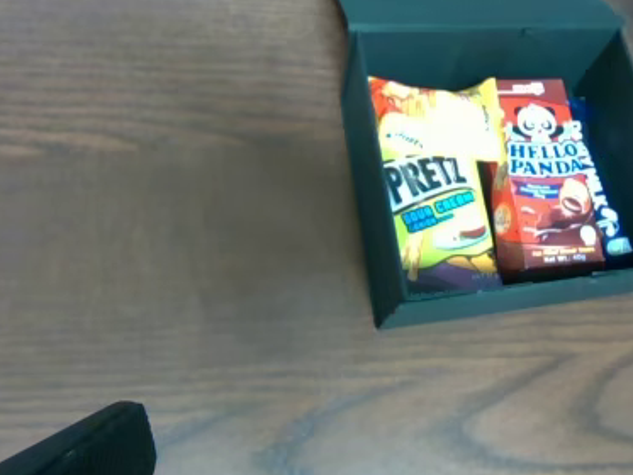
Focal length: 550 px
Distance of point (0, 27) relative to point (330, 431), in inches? 14.5 inches.
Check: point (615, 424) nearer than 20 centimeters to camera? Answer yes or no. No.
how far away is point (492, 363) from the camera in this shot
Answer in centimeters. 36.3 centimeters.
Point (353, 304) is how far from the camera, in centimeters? 37.3 centimeters.
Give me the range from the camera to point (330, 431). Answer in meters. 0.346 meters.
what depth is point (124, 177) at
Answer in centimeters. 39.7 centimeters.
